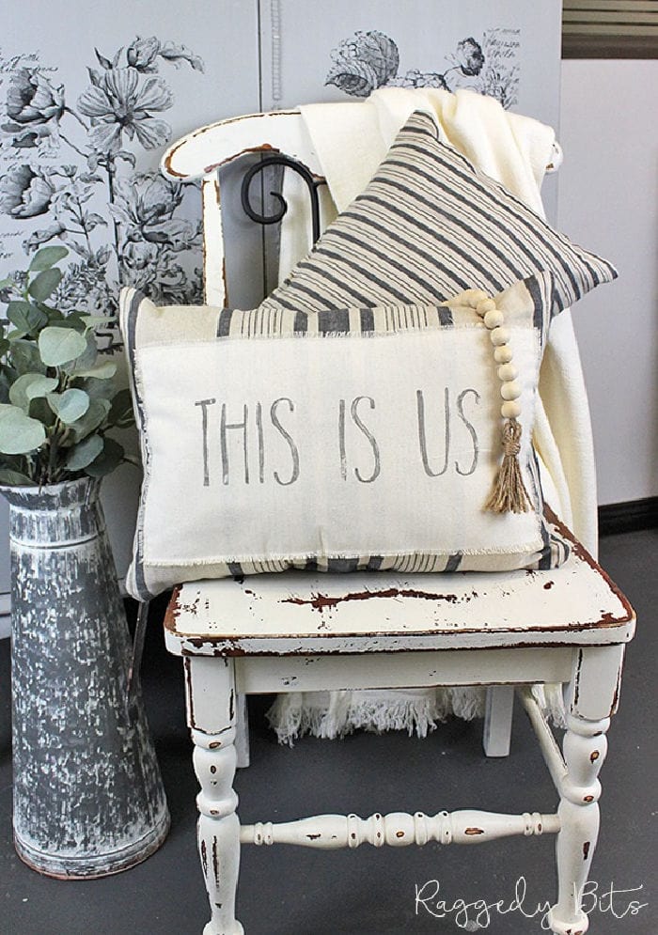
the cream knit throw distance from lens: 1.79 m
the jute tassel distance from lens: 1.40 m
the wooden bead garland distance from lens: 1.39 m
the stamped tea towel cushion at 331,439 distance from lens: 1.38 m
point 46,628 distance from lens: 1.58 m
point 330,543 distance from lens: 1.41 m
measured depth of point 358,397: 1.39 m
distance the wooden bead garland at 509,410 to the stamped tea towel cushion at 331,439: 0.17 m
